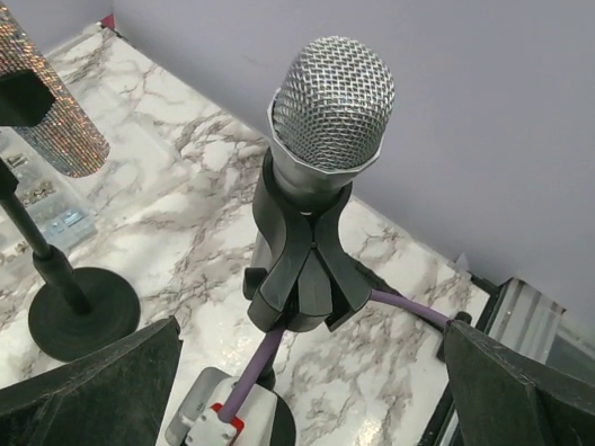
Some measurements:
If you reflected this image in a mirror held along its bottom edge, would the reflection show the silver-headed mic @ <330, 109> to the left or right of the glitter microphone @ <0, 50>?
Right
Which direction would be a mistaken instruction for sliding from the silver-headed mic @ <330, 109> over to the glitter microphone @ <0, 50> in this image, left or right?
Right
Would a gripper entering from the right border of the photo reach the round-base stand @ <68, 335> sooner than one entering from the left border?
No
